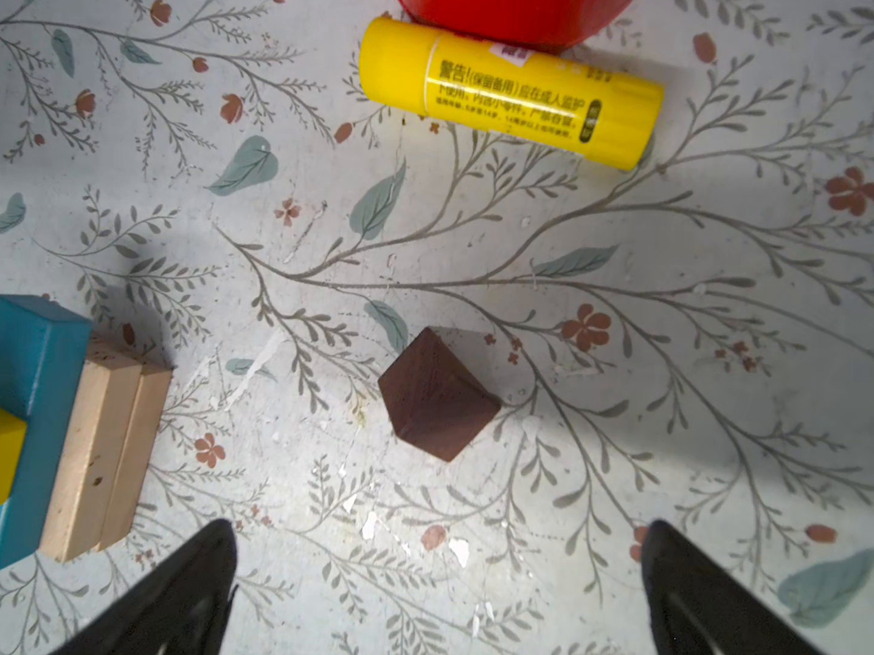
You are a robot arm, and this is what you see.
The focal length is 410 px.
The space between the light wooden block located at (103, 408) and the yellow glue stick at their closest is 13.0cm.
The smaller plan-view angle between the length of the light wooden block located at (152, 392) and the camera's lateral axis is 73°.
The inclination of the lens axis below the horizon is 78°.
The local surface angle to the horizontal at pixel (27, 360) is 3°.
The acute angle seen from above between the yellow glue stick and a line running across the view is 18°.
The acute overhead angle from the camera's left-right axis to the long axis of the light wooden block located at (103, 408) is 79°.
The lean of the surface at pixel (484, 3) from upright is 1°.
